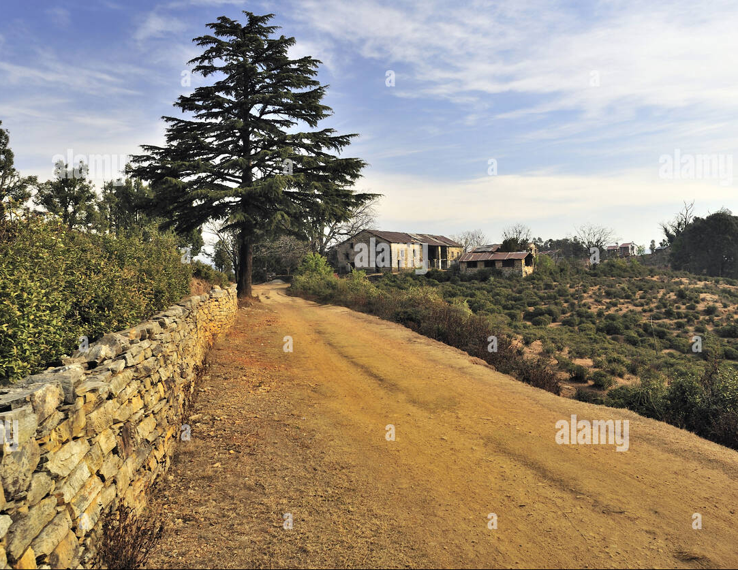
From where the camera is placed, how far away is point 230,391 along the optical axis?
949cm

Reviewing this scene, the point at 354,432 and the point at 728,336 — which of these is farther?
the point at 728,336

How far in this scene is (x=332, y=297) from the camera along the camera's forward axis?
1123 inches

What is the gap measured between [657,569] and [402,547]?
8.58 ft

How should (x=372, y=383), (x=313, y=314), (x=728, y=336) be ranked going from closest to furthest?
(x=372, y=383)
(x=313, y=314)
(x=728, y=336)

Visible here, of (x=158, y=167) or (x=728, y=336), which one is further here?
(x=728, y=336)

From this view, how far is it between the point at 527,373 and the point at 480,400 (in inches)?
116

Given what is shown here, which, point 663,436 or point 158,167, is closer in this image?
point 663,436

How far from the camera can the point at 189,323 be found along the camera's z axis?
986 centimetres

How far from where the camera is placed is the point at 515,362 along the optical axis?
12610 mm

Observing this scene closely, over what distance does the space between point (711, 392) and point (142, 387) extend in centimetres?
1083

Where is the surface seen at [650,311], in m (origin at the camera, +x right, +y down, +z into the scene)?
(21.93, 2.08, 34.45)

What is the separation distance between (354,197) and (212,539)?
21.2 metres

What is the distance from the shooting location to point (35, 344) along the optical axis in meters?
4.62

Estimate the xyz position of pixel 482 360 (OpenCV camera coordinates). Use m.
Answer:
(3.36, 2.23, 13.24)

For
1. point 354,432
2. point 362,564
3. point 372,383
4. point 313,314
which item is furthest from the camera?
point 313,314

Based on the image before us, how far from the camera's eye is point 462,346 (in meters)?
14.9

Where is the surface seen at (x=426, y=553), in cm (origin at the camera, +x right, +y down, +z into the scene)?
(60, 280, 469)

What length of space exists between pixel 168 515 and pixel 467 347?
10.8m

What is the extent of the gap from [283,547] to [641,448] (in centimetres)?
616

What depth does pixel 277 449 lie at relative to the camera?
7.07 metres

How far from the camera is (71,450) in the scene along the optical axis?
375 centimetres

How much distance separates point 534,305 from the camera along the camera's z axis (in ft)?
117
